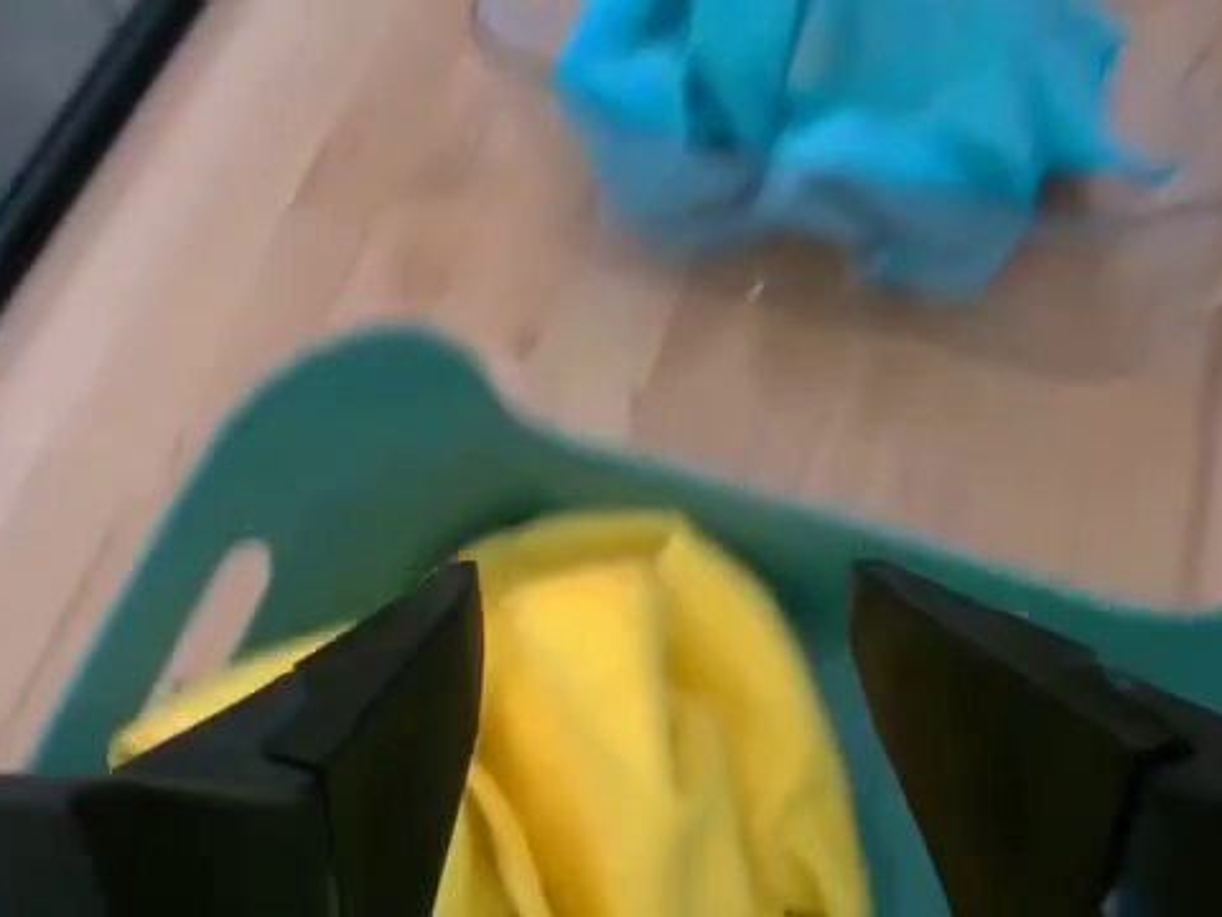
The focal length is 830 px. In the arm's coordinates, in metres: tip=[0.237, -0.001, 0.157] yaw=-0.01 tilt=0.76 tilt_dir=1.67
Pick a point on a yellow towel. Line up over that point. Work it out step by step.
Yellow towel: at (607, 689)
Going straight down, the gripper lands at: (673, 704)
Error right in the image ≈ -0.015 m
Error up in the image ≈ 0.004 m
Image right, in the arm's axes = (cos(yaw), sin(yaw)) = (cos(-0.01), sin(-0.01)) = (1.000, -0.010)
Image up, in the arm's axes = (-sin(yaw), cos(yaw)) = (0.010, 1.000)
Move = error right * image right + error up * image up = -0.015 * (1.000, -0.010) + 0.004 * (0.010, 1.000) = (-0.015, 0.004) m
Goal = tip + move = (0.237, -0.001) + (-0.015, 0.004) = (0.222, 0.003) m
Distance to move = sqrt((-0.015)^2 + 0.004^2) = 0.016 m
Lined up already (within 0.02 m)? 0.016 < 0.02, so yes
